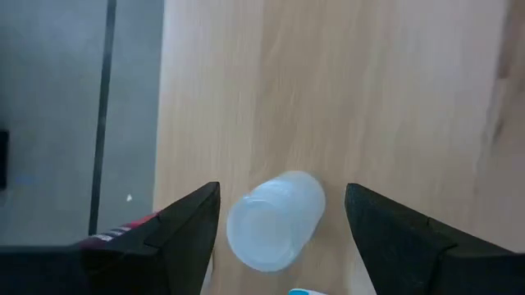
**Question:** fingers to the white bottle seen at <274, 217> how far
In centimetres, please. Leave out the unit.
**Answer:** 1.4

